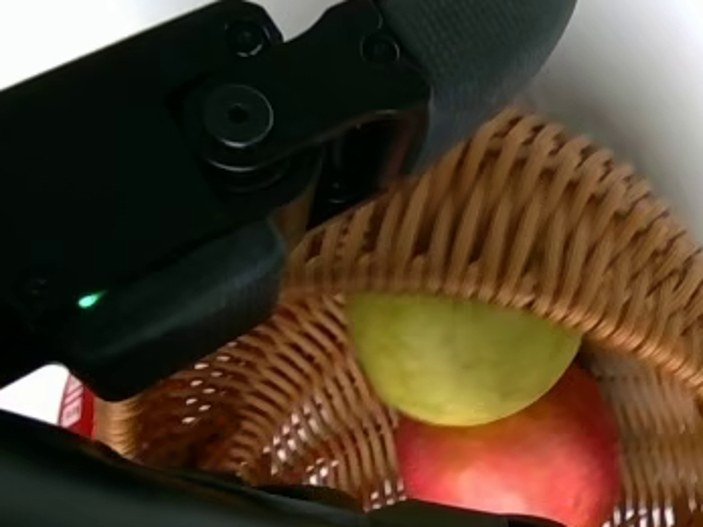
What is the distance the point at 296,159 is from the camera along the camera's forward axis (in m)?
0.083

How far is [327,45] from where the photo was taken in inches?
3.33

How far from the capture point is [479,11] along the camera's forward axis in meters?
0.093

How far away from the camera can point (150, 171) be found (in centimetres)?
7.7

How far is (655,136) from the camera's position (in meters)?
0.198

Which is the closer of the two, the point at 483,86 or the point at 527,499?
the point at 483,86

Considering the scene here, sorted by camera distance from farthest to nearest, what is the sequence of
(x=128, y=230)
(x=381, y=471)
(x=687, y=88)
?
1. (x=381, y=471)
2. (x=687, y=88)
3. (x=128, y=230)

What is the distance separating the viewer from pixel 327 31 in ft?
0.280

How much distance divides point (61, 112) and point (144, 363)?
24 mm

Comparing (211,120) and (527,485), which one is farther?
(527,485)

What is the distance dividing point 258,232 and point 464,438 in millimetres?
129

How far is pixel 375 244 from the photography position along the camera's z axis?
0.443 ft

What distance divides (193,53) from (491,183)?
0.069 m

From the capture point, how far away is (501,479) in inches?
7.63

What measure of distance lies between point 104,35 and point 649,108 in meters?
0.136

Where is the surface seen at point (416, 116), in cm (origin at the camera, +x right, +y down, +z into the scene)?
(0.7, -1.6, 8.7)

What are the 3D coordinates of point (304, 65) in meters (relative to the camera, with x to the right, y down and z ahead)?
(-0.004, -0.020, 0.083)

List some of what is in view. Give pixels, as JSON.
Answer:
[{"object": "woven wall", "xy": [643, 317]}]
